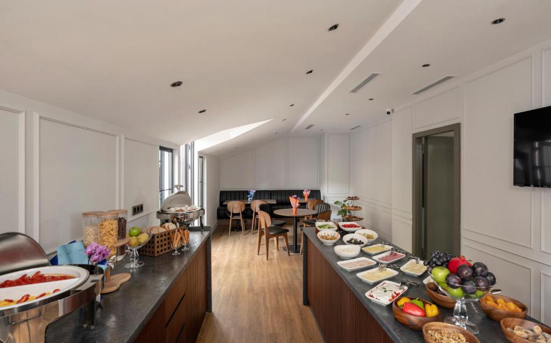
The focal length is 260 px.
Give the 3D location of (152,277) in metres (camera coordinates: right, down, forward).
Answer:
(-0.84, 0.72, 1.77)

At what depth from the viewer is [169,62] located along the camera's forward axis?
5.92 feet

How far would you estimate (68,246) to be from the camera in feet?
5.34

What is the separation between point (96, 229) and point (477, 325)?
7.64 ft

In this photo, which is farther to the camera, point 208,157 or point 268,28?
point 208,157

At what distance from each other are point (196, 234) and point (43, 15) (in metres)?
2.35

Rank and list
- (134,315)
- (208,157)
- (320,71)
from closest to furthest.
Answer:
(134,315)
(320,71)
(208,157)

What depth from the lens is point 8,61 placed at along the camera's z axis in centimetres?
125

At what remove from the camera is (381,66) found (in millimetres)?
2869

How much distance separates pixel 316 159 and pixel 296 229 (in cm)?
415

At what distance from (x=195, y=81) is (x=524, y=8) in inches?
99.2

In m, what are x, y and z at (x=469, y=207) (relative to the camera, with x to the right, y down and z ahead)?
(2.47, 0.46, 3.31)

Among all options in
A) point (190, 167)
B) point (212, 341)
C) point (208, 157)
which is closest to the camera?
point (212, 341)

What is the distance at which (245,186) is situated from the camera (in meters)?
9.12

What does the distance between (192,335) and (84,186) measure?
65.2 inches

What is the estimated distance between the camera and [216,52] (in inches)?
75.9

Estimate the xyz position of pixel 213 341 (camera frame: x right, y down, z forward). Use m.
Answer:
(-0.63, 1.72, 2.65)

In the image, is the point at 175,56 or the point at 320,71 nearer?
the point at 175,56

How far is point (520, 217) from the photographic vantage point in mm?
2650

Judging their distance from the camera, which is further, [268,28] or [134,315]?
[268,28]

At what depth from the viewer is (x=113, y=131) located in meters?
2.57

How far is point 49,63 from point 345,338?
8.61 ft

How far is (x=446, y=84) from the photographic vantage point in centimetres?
356
